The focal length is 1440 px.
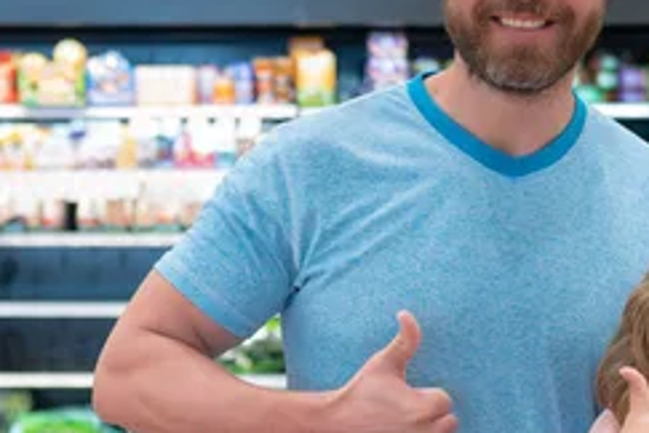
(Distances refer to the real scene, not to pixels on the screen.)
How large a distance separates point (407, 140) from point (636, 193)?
0.29 meters

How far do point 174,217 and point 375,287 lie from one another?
11.5 feet

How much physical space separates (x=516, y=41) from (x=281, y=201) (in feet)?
1.12

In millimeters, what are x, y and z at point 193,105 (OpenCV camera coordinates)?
(-456, -390, 5097)

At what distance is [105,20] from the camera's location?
491 cm

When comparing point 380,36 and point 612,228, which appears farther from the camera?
point 380,36

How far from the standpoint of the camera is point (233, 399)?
155 cm

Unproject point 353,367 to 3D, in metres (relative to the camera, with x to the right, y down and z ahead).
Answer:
(0.03, 0.17, 1.64)

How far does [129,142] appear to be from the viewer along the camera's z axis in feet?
17.2

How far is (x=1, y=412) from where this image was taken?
5.35 metres

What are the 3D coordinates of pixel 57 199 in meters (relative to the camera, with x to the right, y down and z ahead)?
(-0.94, -0.06, 5.17)

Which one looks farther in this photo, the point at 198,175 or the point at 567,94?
the point at 198,175

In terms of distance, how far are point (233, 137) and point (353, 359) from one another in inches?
141

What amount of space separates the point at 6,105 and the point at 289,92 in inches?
38.5

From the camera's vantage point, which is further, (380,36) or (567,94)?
(380,36)

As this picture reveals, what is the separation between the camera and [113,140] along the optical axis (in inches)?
207

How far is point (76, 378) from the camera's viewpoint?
5048mm

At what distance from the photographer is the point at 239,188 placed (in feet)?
5.57

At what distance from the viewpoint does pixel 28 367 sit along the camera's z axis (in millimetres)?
5435

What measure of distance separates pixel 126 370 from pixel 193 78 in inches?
141

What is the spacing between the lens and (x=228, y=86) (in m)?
5.12
